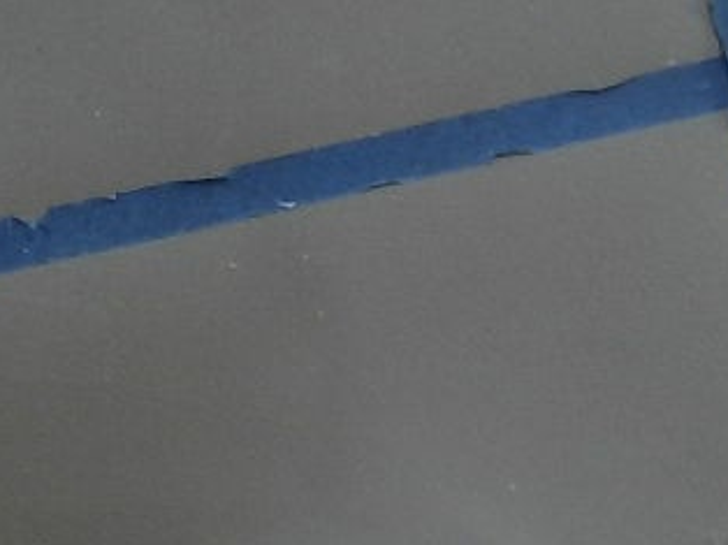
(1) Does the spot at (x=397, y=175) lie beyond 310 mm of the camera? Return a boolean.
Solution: false
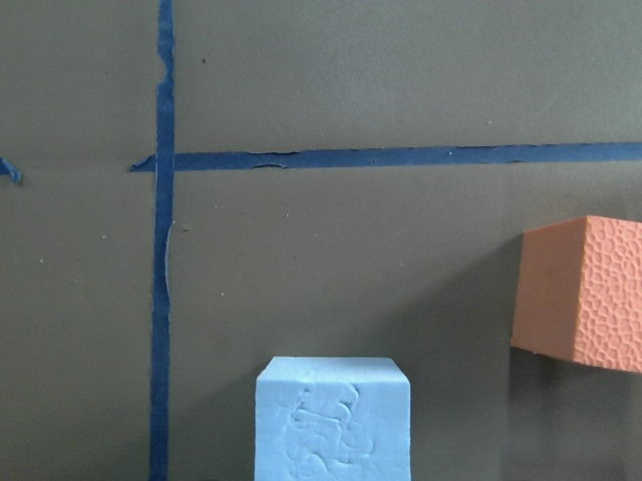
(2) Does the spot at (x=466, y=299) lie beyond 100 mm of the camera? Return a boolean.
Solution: true
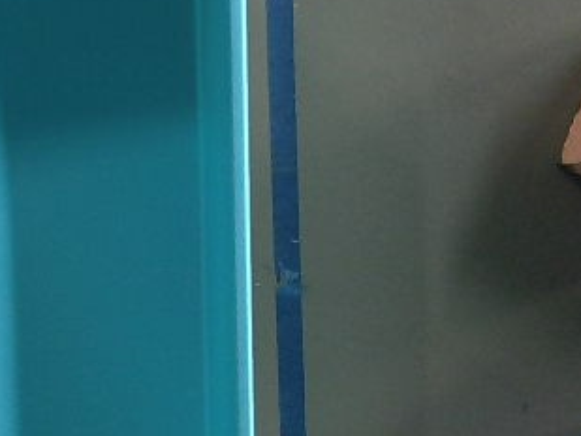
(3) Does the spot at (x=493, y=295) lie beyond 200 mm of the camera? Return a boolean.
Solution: true
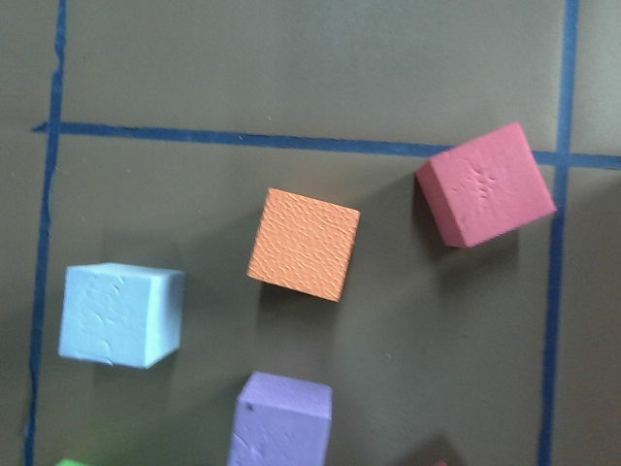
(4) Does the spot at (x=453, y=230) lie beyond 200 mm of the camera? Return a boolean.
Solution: true
